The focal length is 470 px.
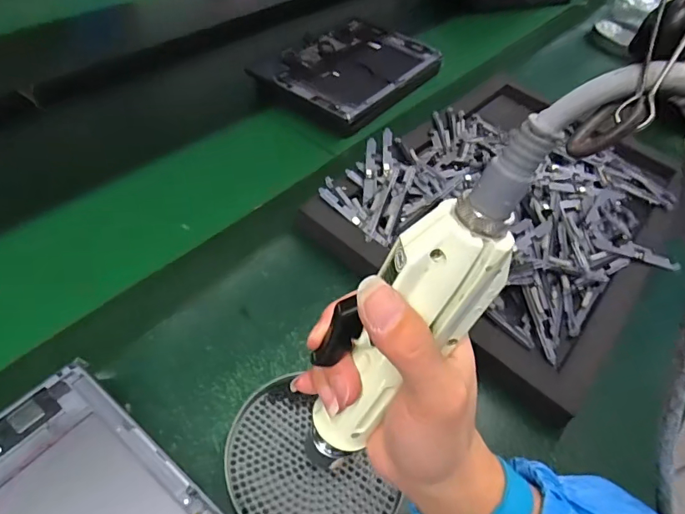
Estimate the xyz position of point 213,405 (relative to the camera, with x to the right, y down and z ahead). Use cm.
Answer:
(-9.2, 10.5, 32.4)

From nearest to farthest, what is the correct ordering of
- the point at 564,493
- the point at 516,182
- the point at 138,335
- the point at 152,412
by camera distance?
the point at 516,182 < the point at 564,493 < the point at 152,412 < the point at 138,335

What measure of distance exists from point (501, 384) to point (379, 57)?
0.493m

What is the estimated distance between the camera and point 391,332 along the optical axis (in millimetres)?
174

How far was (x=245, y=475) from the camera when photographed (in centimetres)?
29.0

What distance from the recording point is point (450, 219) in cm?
17.0

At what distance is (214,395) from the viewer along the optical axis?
0.328m

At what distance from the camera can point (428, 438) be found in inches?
7.49

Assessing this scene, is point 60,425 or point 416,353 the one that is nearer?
point 416,353

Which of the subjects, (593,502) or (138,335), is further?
(138,335)

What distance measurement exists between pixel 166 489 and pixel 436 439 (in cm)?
16.6

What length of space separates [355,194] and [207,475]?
26.8cm

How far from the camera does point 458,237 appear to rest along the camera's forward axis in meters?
0.167

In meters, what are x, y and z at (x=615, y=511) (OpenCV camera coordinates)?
(0.133, 0.125, 0.239)

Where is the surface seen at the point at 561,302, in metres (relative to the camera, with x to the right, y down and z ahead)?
(0.188, 0.039, 0.417)

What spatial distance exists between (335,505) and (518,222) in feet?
0.939

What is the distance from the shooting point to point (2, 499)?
242mm

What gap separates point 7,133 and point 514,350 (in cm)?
59.5

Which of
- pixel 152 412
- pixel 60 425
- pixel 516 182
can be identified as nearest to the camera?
pixel 516 182

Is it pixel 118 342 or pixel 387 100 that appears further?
pixel 387 100

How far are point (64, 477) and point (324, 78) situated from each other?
52.4 cm

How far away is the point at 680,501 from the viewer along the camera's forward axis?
108.3cm

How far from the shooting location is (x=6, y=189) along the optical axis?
0.558 metres
